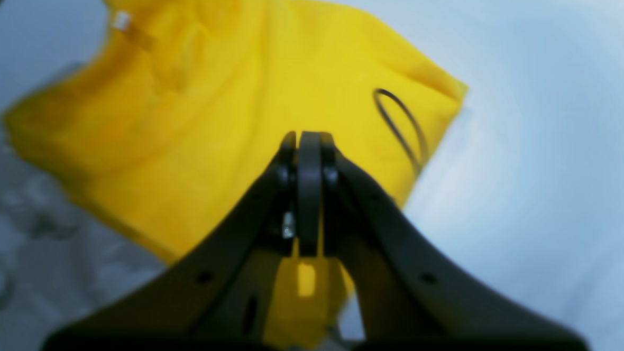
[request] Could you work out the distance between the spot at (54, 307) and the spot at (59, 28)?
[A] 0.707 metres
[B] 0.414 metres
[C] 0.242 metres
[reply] C
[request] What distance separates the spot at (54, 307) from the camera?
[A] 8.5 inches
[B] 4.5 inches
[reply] A
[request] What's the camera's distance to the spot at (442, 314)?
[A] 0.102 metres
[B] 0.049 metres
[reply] B
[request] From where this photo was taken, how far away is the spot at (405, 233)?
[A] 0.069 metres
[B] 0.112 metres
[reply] A
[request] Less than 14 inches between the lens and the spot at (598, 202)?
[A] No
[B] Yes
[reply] B
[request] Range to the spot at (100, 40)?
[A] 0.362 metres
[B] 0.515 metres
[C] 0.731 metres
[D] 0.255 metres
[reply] D
